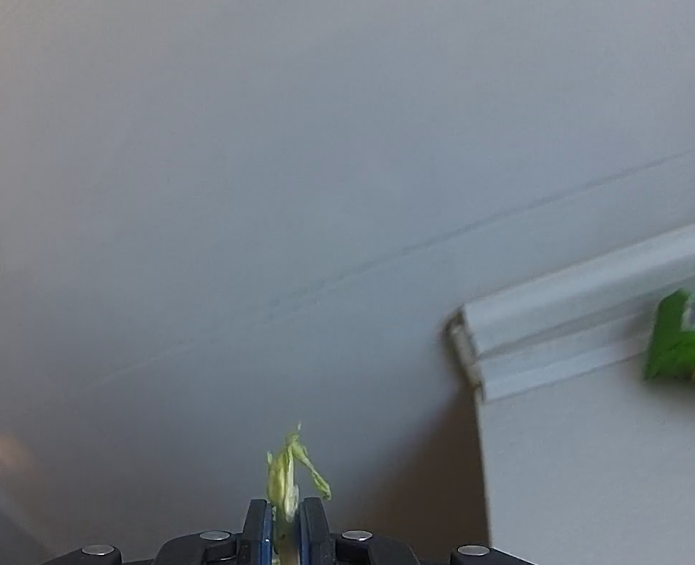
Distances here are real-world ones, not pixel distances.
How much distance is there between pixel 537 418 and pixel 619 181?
0.146 m

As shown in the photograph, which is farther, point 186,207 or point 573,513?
point 186,207

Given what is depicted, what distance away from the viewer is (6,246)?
34.5 centimetres

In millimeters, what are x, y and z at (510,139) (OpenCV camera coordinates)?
(88, -79, 276)

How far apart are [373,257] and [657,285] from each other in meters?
0.172

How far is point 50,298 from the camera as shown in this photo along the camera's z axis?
0.360m

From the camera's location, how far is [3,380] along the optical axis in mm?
416

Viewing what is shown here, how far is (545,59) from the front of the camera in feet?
0.827

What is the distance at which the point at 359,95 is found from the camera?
0.274 meters

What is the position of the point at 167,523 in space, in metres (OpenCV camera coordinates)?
(-0.181, 0.239, 0.480)

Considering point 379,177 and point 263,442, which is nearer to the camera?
point 379,177

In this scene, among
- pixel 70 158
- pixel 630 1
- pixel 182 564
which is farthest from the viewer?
pixel 70 158

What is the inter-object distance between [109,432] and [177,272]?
187 millimetres

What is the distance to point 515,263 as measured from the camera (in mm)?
308

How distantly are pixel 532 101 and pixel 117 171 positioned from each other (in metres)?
0.242

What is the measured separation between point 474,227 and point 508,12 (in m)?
0.123

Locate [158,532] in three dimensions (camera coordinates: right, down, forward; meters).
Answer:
(-0.199, 0.260, 0.497)

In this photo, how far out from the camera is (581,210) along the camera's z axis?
28.8 cm

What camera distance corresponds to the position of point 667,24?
22.9 centimetres

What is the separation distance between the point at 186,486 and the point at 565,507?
0.334 m

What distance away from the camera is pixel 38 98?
286 mm

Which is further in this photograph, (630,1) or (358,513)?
(358,513)

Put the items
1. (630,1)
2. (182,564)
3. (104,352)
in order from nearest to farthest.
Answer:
(182,564), (630,1), (104,352)
